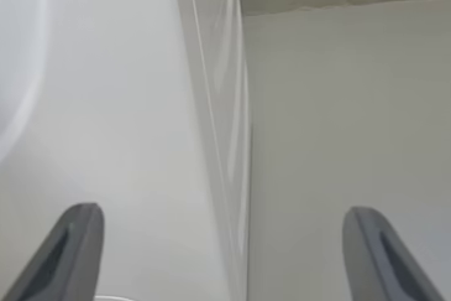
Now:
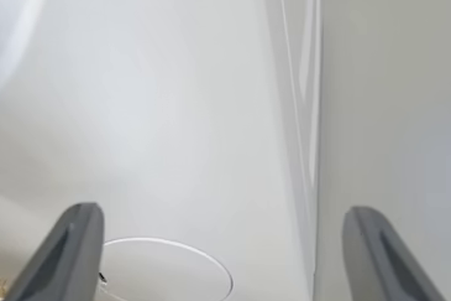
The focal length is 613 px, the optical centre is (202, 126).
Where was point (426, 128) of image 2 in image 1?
[339, 208]
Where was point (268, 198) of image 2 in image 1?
[202, 257]
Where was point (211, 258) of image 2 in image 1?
out of view
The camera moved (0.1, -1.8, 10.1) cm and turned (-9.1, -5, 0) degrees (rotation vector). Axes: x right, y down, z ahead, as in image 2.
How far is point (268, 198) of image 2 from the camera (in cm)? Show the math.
In image 1: (202, 257)
Lens distortion: small
Corrected for the turn = (202, 257) rotated by (9.1, 5, 0) degrees = (255, 158)
Disparity in y = 158 - 198 = -40 px
Pixels from centre = 158 - 126 = 32 px
Depth = (focal length * move down - pixels from centre * move ahead) / disparity = (613 * (-1.8) - 32 * 10.1) / (-40) = (-1103.4 - 323.2) / (-40) = -1426.6 / (-40) = 35.7 cm
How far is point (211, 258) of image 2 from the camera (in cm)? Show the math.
In image 1: out of view, so can't triangulate
Estimated depth ≈ 41.4 cm
